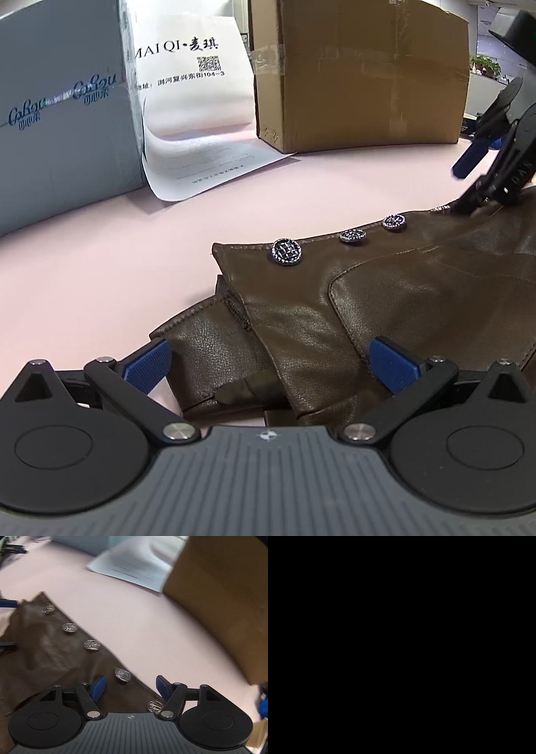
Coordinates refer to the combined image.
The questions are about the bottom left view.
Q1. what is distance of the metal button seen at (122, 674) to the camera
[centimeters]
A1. 18.7

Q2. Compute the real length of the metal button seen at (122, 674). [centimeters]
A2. 2.6

